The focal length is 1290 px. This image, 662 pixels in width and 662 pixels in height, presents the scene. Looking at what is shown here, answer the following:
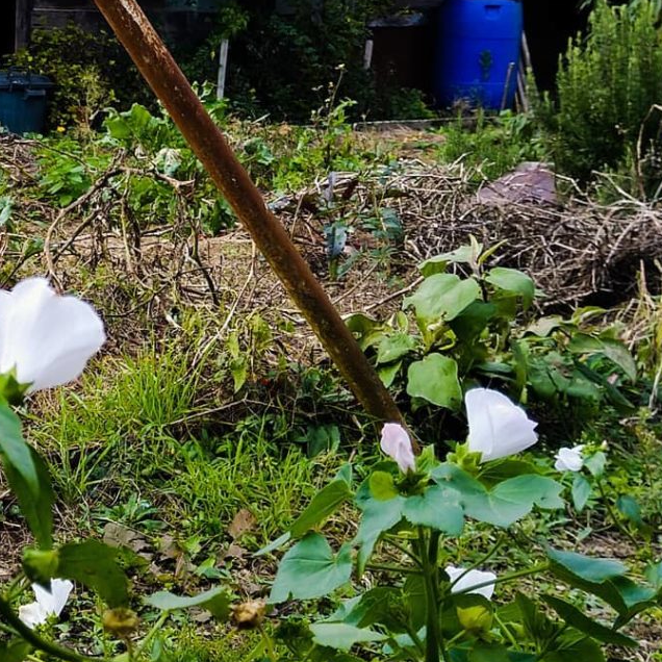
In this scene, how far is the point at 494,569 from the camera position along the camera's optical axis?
3.30m

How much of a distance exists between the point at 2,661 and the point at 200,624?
1.98 meters

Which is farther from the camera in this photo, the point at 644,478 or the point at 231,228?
the point at 231,228

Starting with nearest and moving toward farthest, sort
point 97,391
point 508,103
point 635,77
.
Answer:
point 97,391 < point 635,77 < point 508,103

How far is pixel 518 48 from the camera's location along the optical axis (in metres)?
12.4

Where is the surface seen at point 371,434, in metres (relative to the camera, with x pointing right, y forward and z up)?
(0.12, 4.00, -0.32)

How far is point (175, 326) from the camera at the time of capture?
13.7ft

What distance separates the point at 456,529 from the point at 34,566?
1.29 ft

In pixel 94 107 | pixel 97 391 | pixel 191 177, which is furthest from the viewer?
pixel 94 107

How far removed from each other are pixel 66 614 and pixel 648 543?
1.53 meters

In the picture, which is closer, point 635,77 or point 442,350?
point 442,350

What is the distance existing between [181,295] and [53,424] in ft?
2.41

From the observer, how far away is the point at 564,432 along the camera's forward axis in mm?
4272

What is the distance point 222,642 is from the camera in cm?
288

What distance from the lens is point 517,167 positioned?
7.16 metres

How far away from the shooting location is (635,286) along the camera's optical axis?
209 inches

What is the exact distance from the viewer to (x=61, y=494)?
3.55m

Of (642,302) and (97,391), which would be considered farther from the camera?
(642,302)

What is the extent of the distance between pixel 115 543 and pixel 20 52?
24.3ft

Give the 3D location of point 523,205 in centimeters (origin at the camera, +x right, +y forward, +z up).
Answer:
(81, 541, 53)

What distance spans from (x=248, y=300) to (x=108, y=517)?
99 centimetres

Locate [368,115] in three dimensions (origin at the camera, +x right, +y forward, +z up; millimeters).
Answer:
(341, 11469, 1934)

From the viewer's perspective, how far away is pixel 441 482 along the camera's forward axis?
1260mm
